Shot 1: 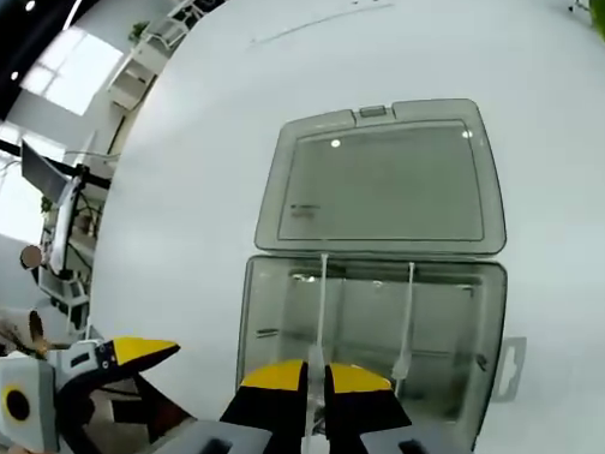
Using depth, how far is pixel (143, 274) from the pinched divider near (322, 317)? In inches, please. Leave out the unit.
12.2
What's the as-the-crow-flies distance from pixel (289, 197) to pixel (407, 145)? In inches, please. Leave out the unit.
3.8
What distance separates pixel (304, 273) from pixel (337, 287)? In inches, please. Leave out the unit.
1.2
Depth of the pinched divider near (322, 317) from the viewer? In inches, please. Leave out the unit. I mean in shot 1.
7.2
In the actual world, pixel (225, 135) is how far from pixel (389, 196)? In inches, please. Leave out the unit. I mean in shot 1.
9.7
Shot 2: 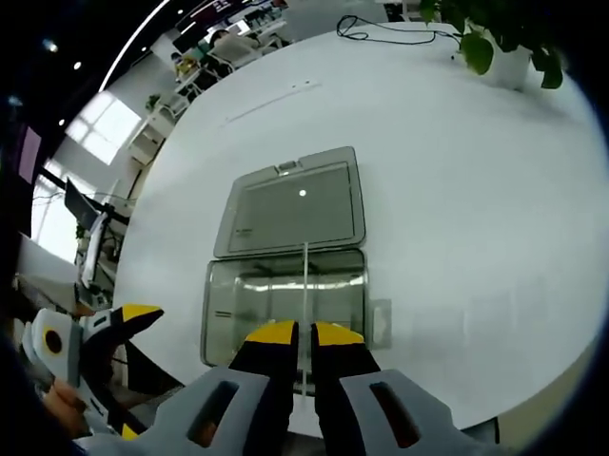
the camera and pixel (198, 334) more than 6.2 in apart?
yep
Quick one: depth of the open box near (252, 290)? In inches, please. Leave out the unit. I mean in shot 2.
8.7
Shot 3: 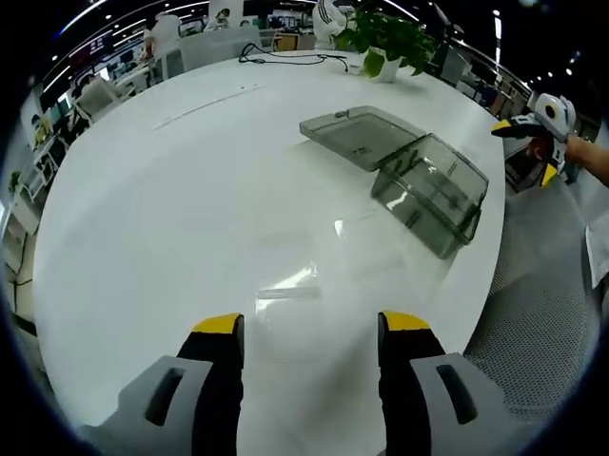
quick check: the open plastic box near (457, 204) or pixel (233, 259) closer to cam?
pixel (233, 259)
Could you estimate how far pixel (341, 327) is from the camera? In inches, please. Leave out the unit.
5.5
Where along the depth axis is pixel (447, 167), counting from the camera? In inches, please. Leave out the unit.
9.6
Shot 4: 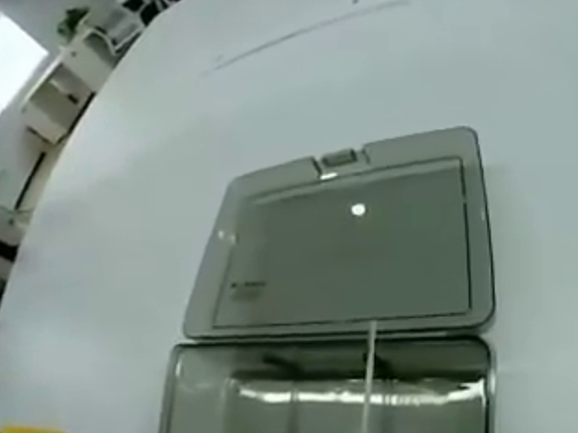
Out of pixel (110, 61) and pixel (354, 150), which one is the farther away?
pixel (110, 61)
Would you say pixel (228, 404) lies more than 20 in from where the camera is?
nope
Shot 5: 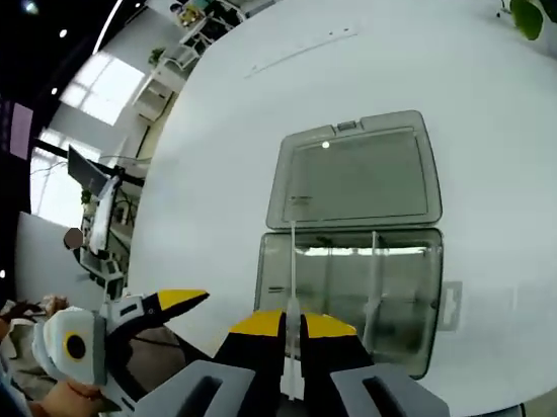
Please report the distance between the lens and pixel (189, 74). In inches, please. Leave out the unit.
117.6
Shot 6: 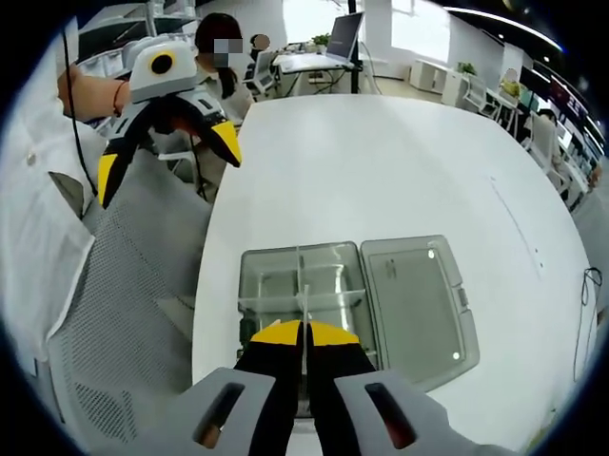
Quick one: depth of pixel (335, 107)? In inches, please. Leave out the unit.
20.2
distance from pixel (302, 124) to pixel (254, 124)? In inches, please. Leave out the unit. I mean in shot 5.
4.1
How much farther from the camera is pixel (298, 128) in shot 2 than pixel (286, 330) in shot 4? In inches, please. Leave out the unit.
4.4
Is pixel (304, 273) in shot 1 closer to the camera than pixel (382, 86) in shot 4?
yep
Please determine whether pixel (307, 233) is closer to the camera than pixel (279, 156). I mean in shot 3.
yep
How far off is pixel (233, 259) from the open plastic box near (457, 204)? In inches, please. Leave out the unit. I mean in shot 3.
11.3
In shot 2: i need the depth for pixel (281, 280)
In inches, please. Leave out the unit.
8.3
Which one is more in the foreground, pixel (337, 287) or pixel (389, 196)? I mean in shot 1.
pixel (389, 196)
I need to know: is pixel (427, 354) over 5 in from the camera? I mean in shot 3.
nope
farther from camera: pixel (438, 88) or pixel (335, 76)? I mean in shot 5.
pixel (335, 76)
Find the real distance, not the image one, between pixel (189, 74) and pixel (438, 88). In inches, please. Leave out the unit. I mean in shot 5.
156.6
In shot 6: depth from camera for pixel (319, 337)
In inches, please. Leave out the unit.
3.6
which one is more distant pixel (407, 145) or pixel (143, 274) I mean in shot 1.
pixel (143, 274)
